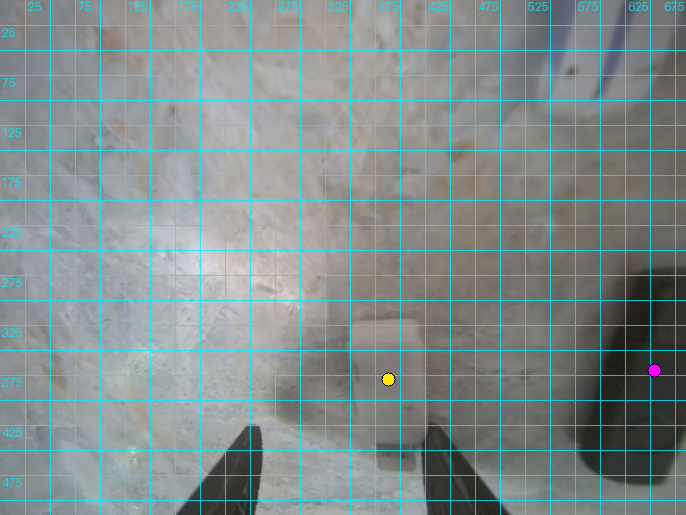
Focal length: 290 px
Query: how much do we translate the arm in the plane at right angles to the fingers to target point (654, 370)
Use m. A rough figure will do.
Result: 0.07 to the right, 0.04 up
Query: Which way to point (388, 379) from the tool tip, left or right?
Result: right
